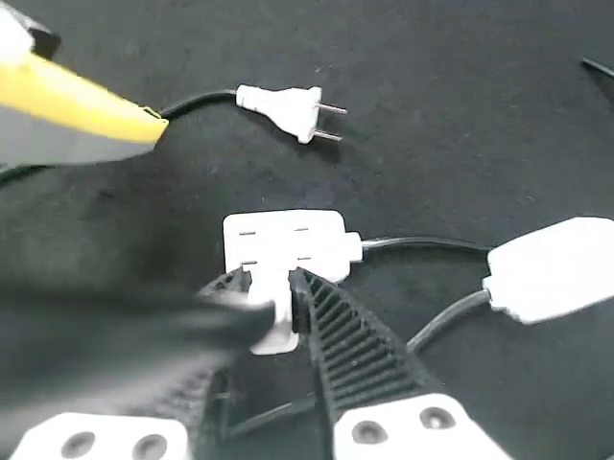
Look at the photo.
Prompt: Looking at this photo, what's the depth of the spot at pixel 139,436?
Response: Its depth is about 7.1 cm.

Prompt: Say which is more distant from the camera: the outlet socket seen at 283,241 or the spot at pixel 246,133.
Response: The spot at pixel 246,133 lies farther out.

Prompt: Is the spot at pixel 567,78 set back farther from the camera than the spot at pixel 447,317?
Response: Yes.

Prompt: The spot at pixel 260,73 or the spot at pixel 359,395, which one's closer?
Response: The closer one is the spot at pixel 359,395.

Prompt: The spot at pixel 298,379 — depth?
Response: 17.9 cm, roughly.

